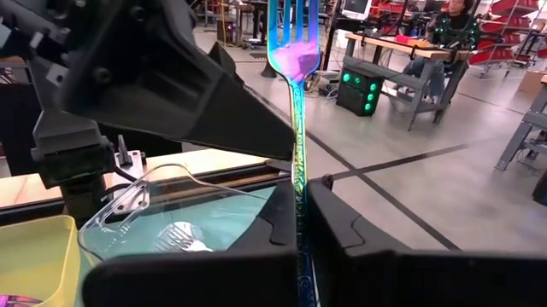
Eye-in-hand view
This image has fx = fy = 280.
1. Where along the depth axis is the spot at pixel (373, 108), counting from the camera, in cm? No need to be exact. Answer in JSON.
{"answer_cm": 333}
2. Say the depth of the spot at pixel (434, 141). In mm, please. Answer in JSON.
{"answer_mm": 2879}
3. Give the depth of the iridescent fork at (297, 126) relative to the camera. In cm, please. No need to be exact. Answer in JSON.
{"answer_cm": 11}
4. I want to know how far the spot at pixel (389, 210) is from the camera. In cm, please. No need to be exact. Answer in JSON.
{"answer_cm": 185}
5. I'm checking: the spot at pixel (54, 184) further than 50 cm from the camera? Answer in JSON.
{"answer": false}
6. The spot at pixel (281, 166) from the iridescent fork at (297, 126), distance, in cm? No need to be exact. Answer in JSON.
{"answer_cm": 48}
